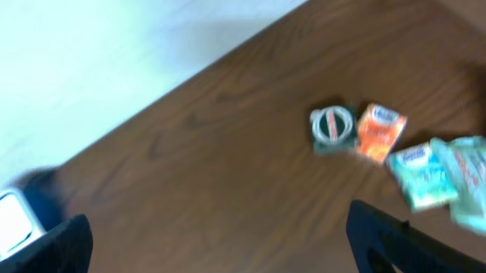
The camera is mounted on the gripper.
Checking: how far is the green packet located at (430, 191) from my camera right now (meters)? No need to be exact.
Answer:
Roughly 0.36 meters.
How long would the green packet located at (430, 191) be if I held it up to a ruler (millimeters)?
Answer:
Around 79 millimeters long.
